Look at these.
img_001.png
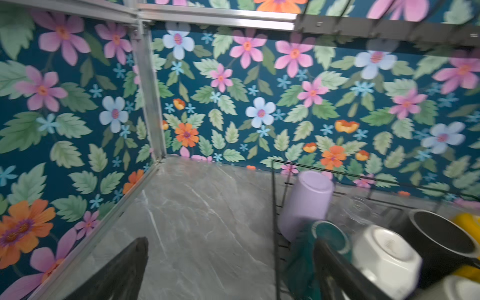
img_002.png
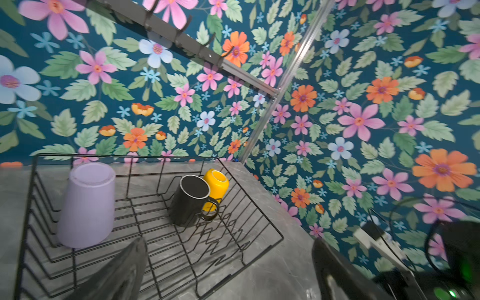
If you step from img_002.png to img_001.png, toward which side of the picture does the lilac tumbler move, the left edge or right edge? right edge
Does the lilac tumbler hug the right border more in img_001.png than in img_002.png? yes
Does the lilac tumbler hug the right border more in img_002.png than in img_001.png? no
